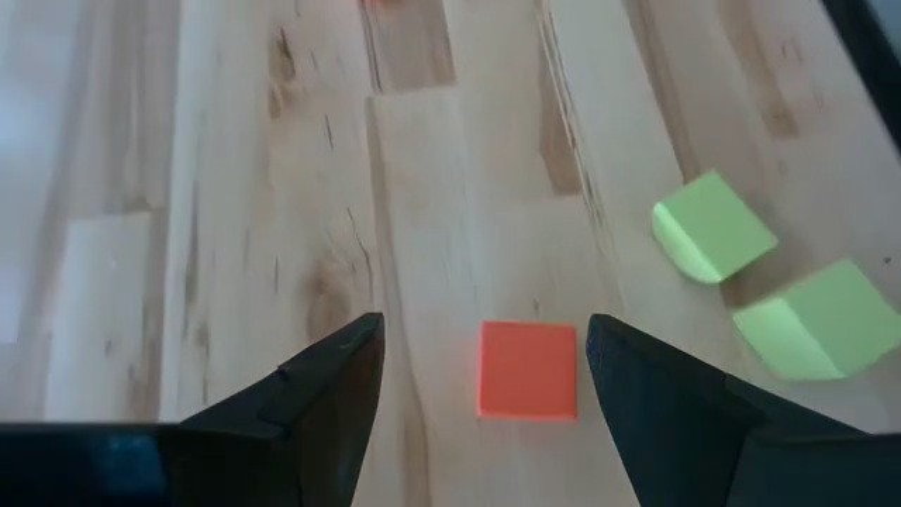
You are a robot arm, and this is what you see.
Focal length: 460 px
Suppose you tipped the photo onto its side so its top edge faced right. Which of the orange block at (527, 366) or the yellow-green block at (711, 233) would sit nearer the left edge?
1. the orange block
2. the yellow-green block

1

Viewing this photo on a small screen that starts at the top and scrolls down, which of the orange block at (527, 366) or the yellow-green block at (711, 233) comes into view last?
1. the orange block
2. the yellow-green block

1

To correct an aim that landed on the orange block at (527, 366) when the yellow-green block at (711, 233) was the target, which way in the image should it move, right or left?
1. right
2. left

1

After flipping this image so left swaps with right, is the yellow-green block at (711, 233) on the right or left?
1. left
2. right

1

